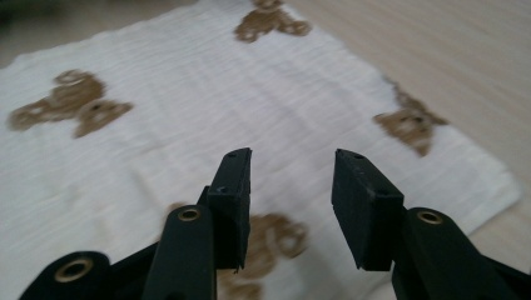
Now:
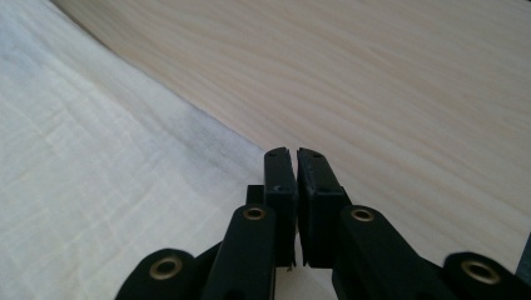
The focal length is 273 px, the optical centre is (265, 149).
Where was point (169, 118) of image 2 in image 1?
[290, 139]
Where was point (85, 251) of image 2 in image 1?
hidden
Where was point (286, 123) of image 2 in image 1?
[405, 159]
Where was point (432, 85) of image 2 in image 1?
out of view
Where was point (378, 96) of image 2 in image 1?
[505, 142]
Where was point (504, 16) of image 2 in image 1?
out of view
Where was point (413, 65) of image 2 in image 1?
out of view
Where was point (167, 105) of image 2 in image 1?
[287, 126]
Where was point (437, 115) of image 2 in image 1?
out of view
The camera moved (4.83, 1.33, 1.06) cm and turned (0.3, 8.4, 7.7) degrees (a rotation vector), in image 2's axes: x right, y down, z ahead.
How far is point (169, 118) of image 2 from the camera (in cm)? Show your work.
Same point in image 1: (290, 139)
Lens distortion: small
Corrected for the turn = (290, 139) rotated by (-0.3, -8.4, -7.7) degrees = (249, 140)
Parallax in x = 249 - 169 = 80 px
Pixels from centre = 249 - 265 = -16 px
Depth = (focal length * move right - pixels from centre * move ahead) / parallax = (273 * 4.83 - (-16) * 1.06) / 80 = (1318.59 - (-16.96)) / 80 = 1335.55 / 80 = 16.7 cm
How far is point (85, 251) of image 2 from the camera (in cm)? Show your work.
Same point in image 1: hidden, so can't triangulate
Depth by eye: about 12.3 cm
